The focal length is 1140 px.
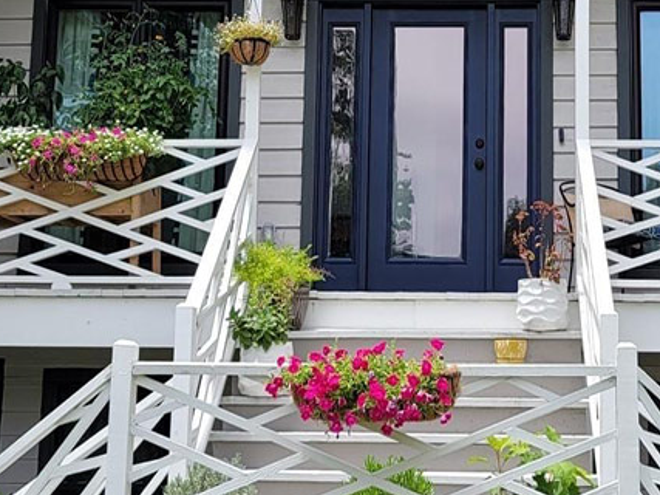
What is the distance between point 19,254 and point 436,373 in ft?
13.5

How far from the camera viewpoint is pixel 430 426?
5.31 metres

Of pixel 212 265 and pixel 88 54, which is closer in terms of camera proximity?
pixel 212 265

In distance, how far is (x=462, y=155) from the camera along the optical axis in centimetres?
707

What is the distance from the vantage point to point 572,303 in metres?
6.21

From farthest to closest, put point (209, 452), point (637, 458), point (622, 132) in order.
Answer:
point (622, 132) > point (209, 452) > point (637, 458)

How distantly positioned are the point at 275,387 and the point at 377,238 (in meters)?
3.33

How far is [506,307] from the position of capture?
6.16m

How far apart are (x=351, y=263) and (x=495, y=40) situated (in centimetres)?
165

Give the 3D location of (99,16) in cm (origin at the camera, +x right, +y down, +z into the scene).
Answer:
(-147, -148, 744)

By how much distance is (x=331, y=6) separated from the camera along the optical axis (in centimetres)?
722

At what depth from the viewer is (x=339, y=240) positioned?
7.04 metres

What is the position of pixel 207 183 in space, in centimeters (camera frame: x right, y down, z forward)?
(-76, -40, 722)

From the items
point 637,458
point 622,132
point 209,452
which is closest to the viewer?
point 637,458

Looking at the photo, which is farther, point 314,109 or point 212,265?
point 314,109

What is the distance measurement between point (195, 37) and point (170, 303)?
2142mm

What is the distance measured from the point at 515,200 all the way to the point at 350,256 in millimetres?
1071

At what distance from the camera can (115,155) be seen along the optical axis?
606 centimetres

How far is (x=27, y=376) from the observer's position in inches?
278

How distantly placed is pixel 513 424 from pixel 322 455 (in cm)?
65

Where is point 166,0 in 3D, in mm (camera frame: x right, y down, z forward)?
(-1033, -1557, 7334)

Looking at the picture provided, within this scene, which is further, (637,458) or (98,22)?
(98,22)

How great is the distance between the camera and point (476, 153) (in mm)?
7052
